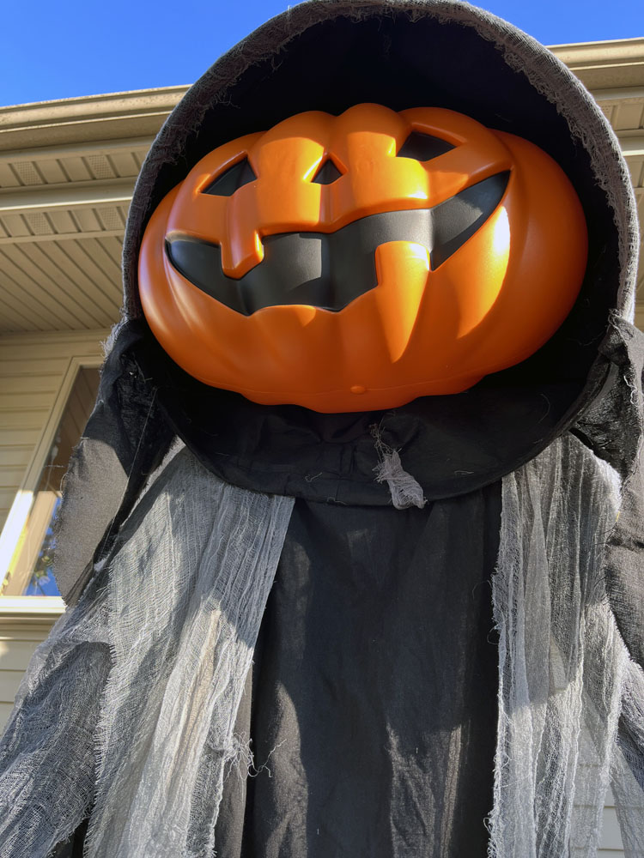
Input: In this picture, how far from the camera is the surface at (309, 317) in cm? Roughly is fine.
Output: 72 cm
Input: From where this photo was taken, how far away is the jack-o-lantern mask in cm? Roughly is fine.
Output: 72 cm
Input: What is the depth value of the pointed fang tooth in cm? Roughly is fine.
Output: 71 cm
